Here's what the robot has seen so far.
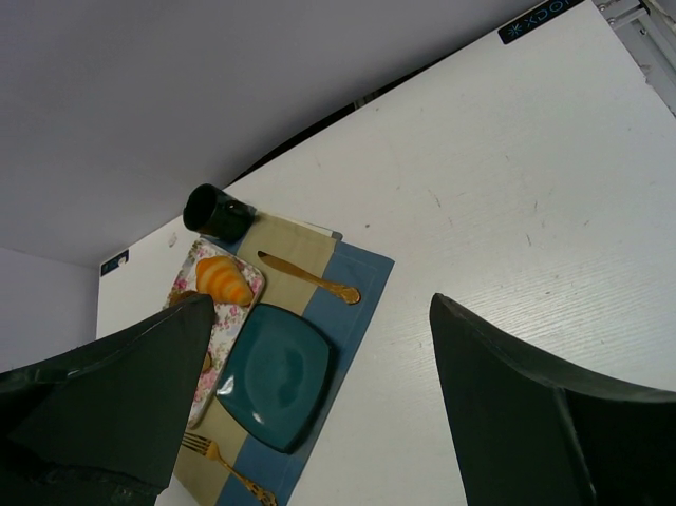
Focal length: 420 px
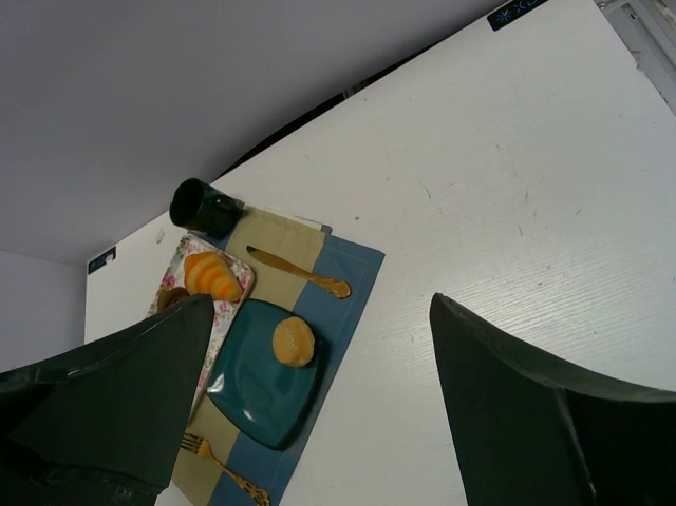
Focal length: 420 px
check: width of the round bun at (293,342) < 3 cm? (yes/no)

No

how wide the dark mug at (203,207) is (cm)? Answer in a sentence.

To fit around the dark mug at (203,207), the fingers should spread 8.4 cm.

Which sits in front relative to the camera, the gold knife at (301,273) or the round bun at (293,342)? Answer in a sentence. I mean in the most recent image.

From the camera's viewpoint, the closer of the gold knife at (301,273) and the round bun at (293,342) is the round bun.

